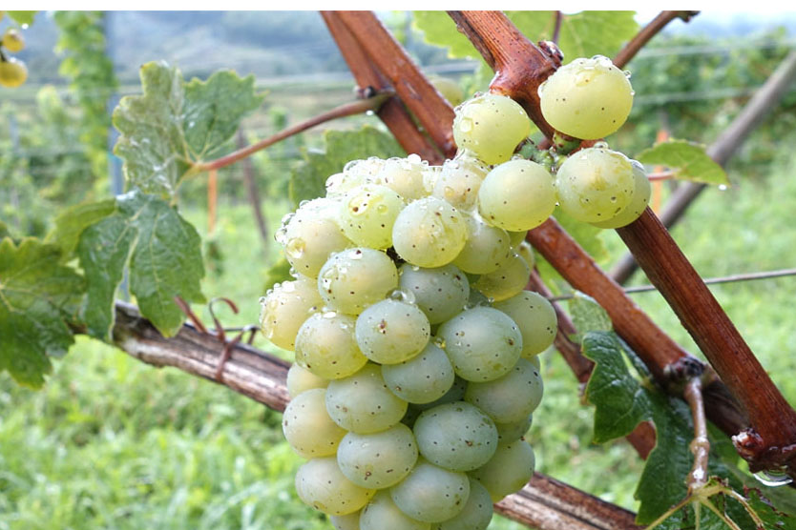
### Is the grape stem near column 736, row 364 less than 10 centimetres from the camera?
no

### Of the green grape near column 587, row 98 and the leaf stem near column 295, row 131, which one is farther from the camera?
the leaf stem

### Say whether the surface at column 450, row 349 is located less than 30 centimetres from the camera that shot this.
yes

